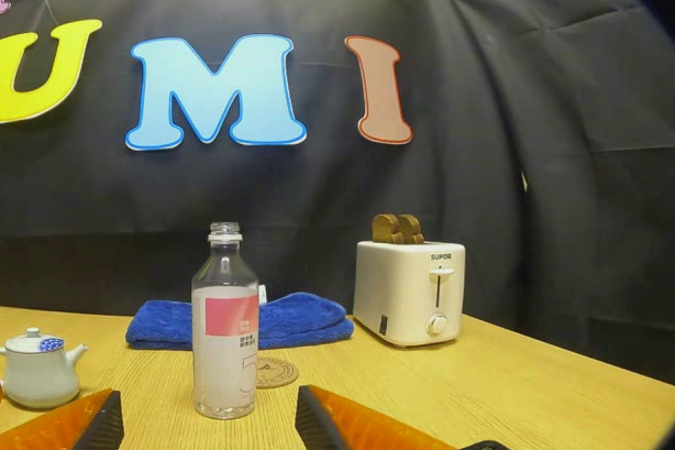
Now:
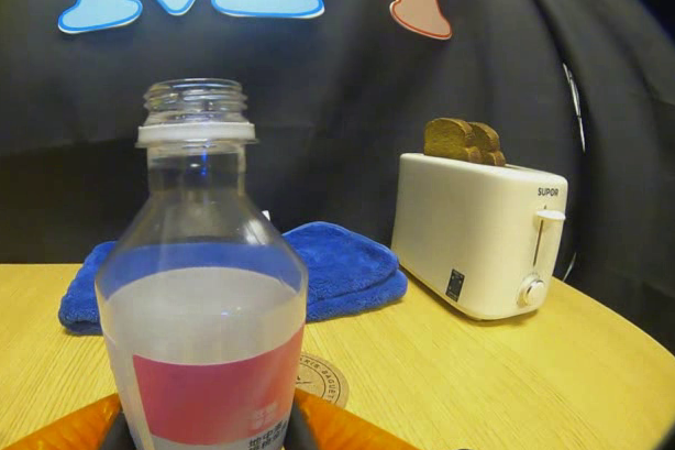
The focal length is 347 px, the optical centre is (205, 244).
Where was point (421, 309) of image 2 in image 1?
[362, 342]
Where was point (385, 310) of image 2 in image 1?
[336, 343]
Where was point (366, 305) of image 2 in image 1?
[322, 338]
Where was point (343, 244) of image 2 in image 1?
[314, 305]
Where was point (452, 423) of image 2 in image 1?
[361, 392]
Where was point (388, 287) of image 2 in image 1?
[338, 328]
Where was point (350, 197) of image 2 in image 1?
[329, 276]
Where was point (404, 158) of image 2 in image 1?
[359, 245]
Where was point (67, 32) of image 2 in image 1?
[132, 148]
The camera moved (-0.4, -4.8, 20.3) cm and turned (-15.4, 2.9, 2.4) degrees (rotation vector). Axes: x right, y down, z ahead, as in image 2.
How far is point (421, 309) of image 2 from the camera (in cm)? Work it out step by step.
In image 1: (362, 342)
Lens distortion: too large to triangulate
Depth ≈ 29.7 cm
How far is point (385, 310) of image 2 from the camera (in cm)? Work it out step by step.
In image 1: (336, 343)
Lens distortion: too large to triangulate
Depth ≈ 30.6 cm
